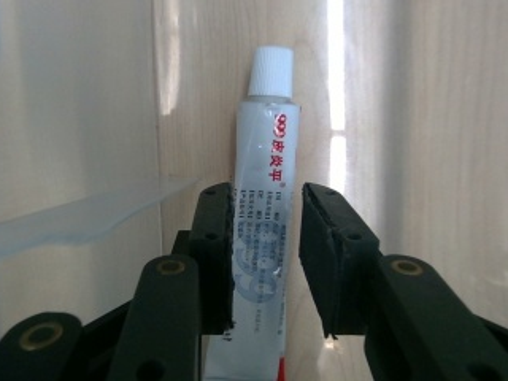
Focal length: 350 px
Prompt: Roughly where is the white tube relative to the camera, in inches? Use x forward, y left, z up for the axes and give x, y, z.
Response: (3.9, -0.1, -1.9)

